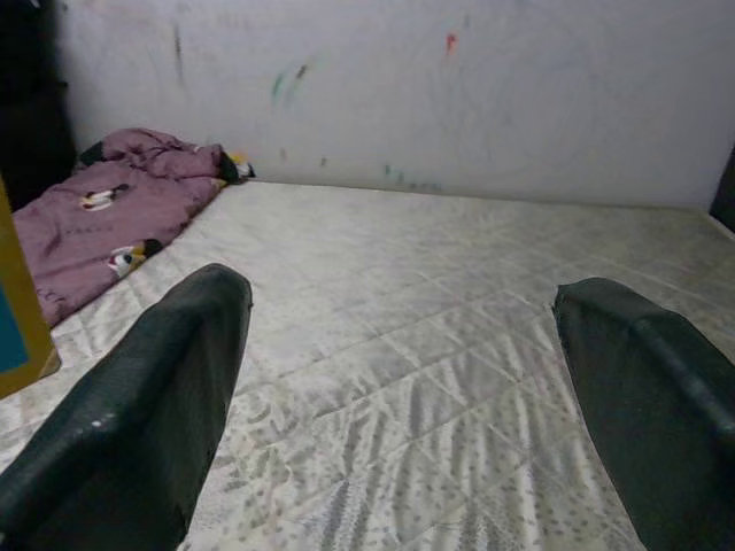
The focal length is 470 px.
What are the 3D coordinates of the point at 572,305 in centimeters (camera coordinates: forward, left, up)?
(9.6, -4.2, -0.7)

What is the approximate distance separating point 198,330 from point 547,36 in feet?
4.079

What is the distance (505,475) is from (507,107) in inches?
37.00

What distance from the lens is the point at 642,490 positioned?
7.4cm

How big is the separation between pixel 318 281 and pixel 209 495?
44.9 centimetres

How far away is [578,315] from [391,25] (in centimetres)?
121.4

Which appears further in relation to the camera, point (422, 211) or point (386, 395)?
point (422, 211)

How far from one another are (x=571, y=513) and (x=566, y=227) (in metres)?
0.767

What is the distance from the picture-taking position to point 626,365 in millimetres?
76

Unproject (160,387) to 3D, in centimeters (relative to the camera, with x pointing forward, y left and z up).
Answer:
(6.1, 2.7, -1.5)

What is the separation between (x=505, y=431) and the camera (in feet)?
1.912

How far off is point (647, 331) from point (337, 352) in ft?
2.141

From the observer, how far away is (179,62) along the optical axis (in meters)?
1.270

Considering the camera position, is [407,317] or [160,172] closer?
[407,317]

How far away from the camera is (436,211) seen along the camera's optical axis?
3.905 feet

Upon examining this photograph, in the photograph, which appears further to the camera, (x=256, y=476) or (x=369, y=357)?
(x=369, y=357)

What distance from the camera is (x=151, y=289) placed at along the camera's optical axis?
865mm

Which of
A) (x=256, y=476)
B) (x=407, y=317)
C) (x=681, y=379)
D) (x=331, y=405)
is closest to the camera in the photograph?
(x=681, y=379)

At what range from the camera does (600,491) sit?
51.1 centimetres

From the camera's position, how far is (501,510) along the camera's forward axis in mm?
490

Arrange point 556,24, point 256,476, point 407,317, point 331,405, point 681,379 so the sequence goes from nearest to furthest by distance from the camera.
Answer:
point 681,379 < point 256,476 < point 331,405 < point 407,317 < point 556,24

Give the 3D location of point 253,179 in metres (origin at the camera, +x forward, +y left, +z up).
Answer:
(1.383, 0.344, 0.271)

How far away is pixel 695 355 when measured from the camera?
2.63 inches
